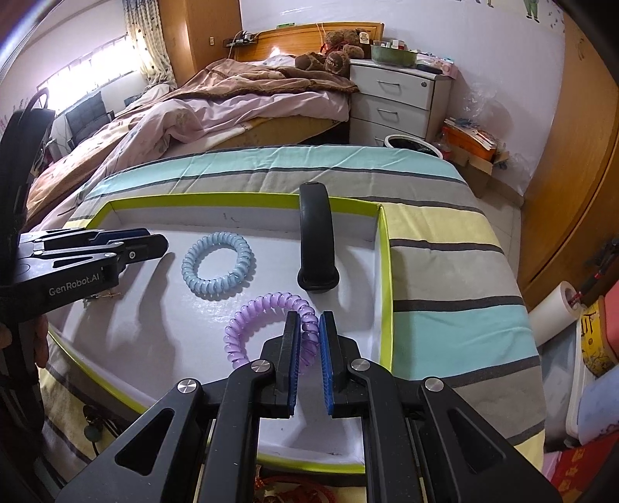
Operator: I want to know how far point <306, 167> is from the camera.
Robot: 0.241m
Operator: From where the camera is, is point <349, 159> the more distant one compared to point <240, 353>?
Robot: Yes
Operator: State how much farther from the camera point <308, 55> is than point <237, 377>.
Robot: 0.814m
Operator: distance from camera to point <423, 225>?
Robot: 0.181m
